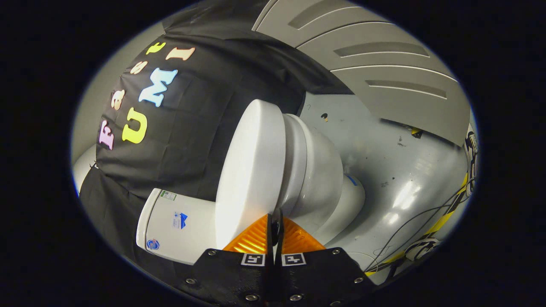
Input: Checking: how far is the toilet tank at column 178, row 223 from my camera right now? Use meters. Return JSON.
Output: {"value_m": 0.330}
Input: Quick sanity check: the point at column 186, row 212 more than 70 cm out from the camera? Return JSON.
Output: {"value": false}
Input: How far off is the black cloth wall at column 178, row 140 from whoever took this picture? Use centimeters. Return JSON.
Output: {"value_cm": 88.1}
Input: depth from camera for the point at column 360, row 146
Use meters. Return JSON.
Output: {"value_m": 0.510}
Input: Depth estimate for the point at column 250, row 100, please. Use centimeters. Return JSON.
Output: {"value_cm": 101.0}
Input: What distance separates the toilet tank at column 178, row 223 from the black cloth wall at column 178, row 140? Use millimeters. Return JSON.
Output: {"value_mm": 810}
